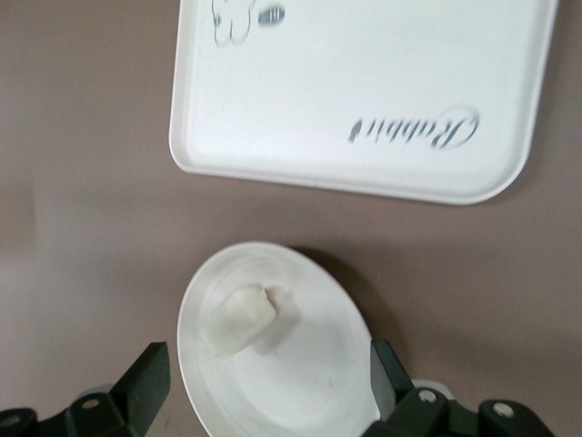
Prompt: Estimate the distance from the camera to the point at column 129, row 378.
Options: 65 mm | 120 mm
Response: 120 mm

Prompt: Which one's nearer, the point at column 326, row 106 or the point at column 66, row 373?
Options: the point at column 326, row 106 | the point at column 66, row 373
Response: the point at column 326, row 106

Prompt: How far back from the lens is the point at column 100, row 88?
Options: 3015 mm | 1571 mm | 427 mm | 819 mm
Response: 427 mm

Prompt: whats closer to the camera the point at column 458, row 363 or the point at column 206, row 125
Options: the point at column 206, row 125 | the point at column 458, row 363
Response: the point at column 458, row 363

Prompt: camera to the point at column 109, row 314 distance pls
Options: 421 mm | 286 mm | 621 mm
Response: 421 mm

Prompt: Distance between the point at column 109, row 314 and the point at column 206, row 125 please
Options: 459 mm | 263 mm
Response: 263 mm

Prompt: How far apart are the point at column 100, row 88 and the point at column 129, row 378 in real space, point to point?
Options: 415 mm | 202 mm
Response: 415 mm

